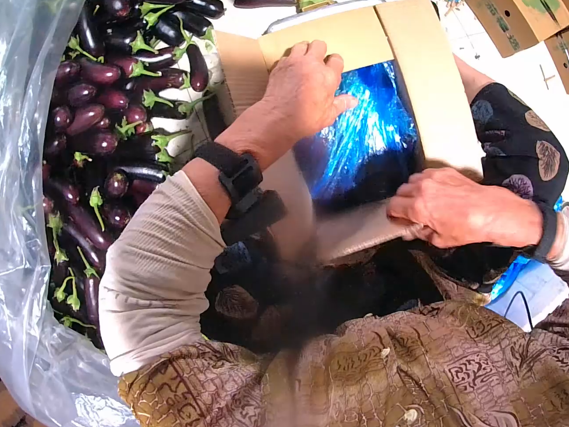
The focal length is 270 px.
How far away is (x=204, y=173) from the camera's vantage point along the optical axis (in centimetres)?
21.3

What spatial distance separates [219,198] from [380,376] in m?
0.222

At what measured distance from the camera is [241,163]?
217mm

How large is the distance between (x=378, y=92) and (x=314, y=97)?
0.158 metres

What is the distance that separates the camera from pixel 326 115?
269 mm

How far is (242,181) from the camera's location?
0.224 meters

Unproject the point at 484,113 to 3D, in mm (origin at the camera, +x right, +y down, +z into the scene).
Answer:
(353, -172, 358)

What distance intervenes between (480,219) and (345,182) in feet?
0.748

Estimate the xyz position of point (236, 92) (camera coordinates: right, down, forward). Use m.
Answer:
(-0.057, -0.139, 0.289)

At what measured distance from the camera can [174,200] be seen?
0.201 m

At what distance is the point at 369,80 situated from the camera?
34.2 centimetres

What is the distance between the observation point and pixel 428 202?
242 mm

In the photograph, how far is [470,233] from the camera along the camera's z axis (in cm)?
21.9

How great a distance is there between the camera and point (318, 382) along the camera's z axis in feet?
0.802

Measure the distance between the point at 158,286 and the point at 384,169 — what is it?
1.155ft

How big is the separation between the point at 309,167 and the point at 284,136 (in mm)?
157

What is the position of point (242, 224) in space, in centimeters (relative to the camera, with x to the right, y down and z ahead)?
(-4.0, 1.1, 25.4)
